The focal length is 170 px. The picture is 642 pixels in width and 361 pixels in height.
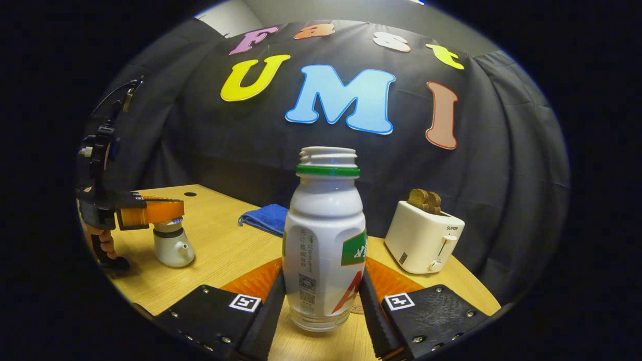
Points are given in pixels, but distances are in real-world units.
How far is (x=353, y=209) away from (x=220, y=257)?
0.318 metres

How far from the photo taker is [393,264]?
34.2cm

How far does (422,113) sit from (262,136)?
58.4cm

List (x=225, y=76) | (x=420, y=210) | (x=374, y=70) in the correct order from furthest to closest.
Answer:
(x=225, y=76) → (x=374, y=70) → (x=420, y=210)

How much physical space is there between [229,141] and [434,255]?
78.8cm

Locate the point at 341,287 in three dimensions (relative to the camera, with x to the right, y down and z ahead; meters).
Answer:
(0.013, 0.078, 0.085)

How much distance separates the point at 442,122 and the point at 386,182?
0.343 m

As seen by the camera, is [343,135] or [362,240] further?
[343,135]

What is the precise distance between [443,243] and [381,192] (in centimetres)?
28.0

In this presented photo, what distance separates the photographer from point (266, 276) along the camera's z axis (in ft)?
0.306

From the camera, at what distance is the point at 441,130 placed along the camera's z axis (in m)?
0.451

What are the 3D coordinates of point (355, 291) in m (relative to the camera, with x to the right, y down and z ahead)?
(0.026, 0.093, 0.094)

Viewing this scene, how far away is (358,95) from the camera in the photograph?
48.0 cm

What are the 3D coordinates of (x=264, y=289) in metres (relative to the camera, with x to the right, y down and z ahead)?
(-0.035, 0.076, 0.076)

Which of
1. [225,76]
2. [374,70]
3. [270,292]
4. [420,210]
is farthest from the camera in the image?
[225,76]

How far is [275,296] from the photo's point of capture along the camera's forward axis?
0.076 meters

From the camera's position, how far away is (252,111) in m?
0.548

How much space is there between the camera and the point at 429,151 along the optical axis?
1.532 feet

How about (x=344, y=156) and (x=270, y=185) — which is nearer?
(x=344, y=156)

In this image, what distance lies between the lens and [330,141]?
51.1 cm

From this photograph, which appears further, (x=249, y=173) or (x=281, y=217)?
(x=249, y=173)

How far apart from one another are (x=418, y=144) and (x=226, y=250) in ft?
2.102

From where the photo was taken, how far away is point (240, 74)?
542 mm
